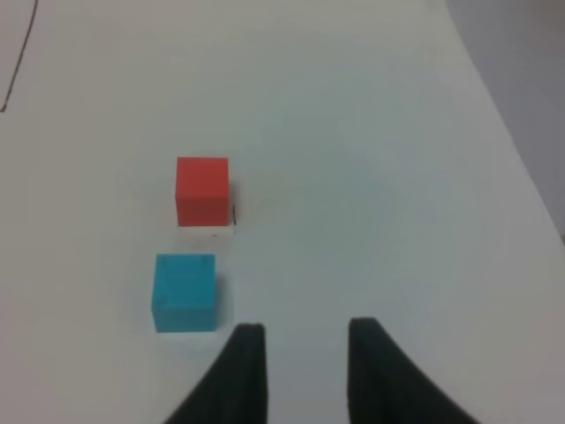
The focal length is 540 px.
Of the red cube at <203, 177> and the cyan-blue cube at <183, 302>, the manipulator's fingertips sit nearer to the cyan-blue cube.
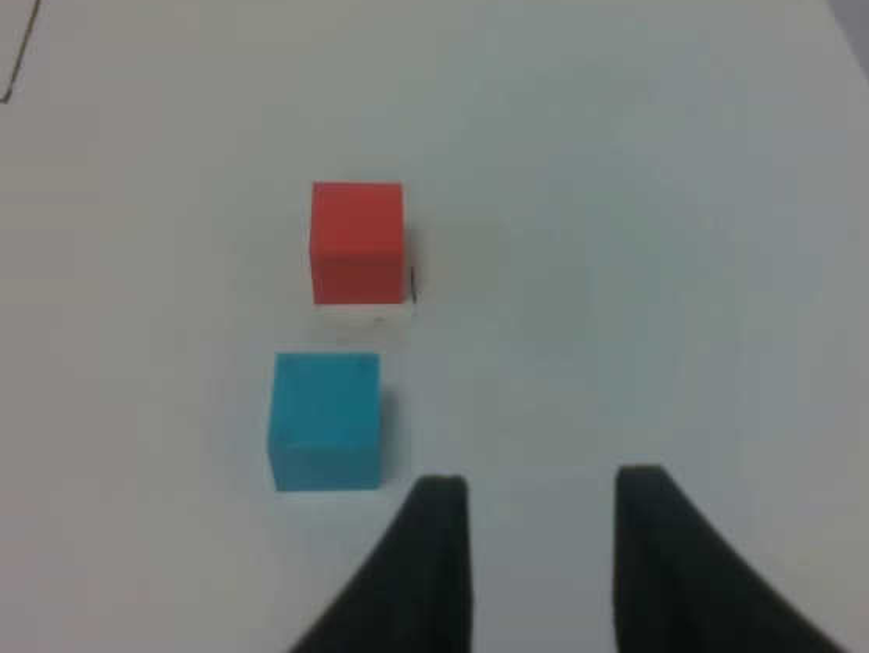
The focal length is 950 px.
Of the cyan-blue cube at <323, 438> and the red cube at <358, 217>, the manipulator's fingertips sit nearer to the cyan-blue cube.
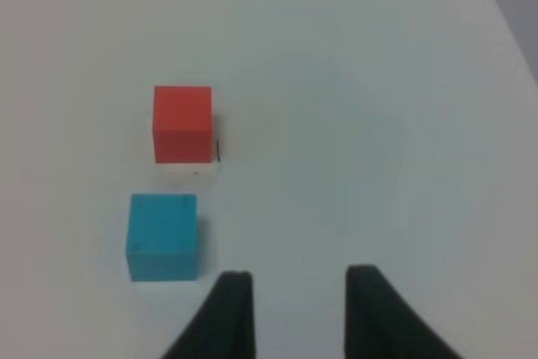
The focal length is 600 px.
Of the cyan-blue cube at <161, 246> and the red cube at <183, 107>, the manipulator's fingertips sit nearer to the cyan-blue cube.
